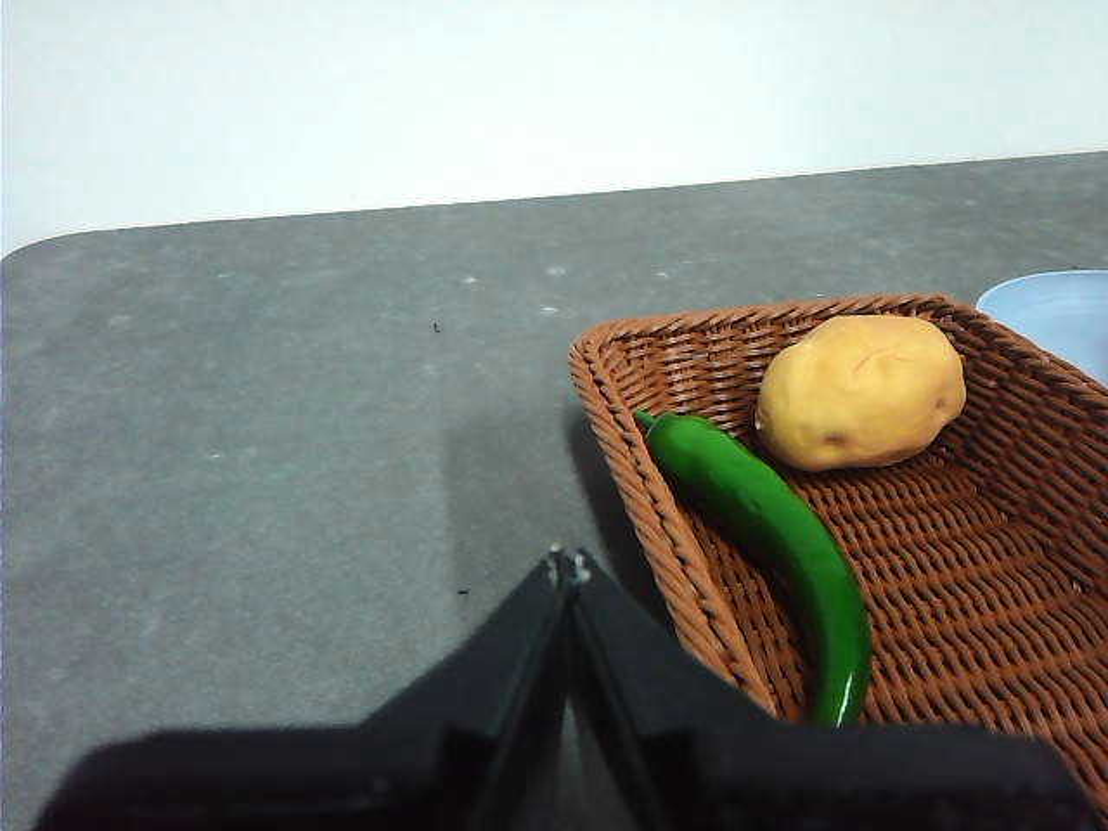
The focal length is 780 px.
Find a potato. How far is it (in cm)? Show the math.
Location: (868, 388)
Opposite edges: (758, 398), (964, 382)
Apparent span = sqrt((964 - 758)**2 + (398 - 382)**2) = 207 px
Actual span ~ 8.3 cm
Distance from the camera = focal length * actual span / apparent span = 780 * 8.3 / 207 = 31.3 cm
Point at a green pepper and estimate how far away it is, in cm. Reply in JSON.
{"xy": [710, 468], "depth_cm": 30.2}
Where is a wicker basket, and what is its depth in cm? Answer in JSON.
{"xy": [975, 541], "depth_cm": 30.4}
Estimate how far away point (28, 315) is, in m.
0.534
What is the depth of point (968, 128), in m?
0.810
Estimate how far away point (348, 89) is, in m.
0.673
